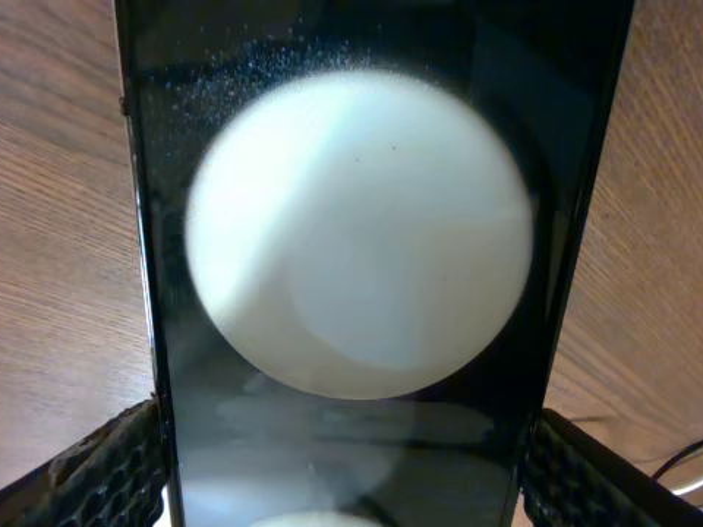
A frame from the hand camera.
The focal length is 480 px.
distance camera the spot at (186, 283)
7.9 cm
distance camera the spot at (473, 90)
6.8 cm
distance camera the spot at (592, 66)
6.7 cm
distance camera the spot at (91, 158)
12.7 cm
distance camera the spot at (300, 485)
9.5 cm
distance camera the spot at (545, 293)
8.1 cm
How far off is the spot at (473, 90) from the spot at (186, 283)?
5.4 cm
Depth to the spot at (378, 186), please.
7.2 cm
